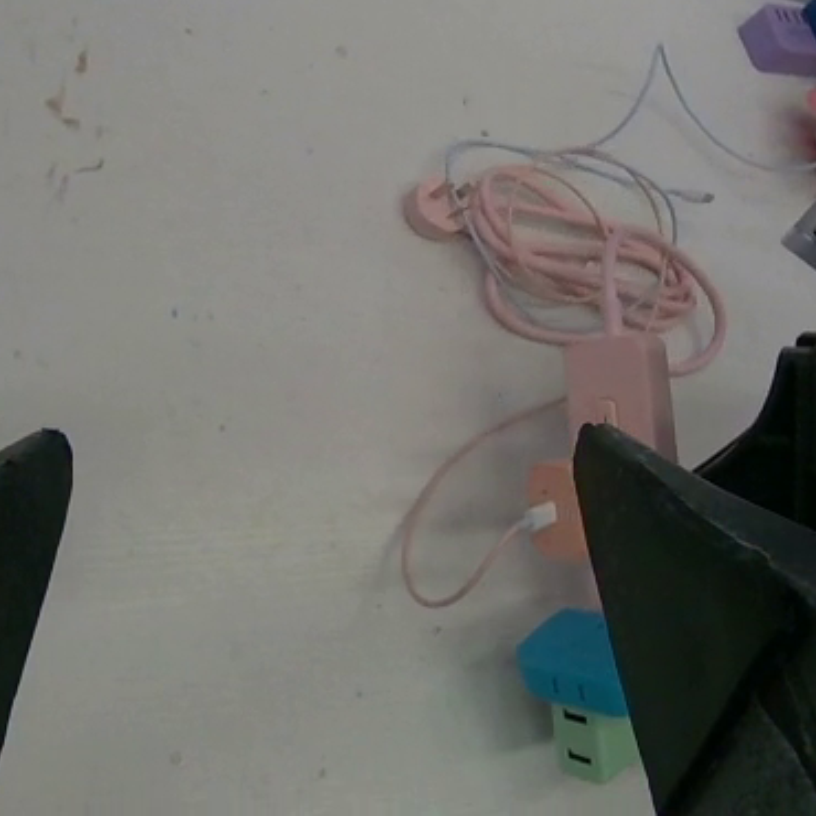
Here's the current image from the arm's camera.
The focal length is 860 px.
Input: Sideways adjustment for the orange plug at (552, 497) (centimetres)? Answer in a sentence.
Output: The horizontal offset in the image from the tool tip to the orange plug at (552, 497) is 9.8 cm right.
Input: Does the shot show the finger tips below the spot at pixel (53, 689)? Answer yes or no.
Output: No.
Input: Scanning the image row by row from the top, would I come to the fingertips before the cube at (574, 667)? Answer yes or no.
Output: Yes.
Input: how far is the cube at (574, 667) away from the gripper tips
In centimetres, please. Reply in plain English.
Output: Straight-line range from the fingertips to the cube at (574, 667): 28.7 cm.
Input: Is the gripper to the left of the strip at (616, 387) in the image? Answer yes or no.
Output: yes
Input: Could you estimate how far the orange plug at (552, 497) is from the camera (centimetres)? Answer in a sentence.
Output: Relative to the camera, the orange plug at (552, 497) sits at a depth of 42.3 cm.
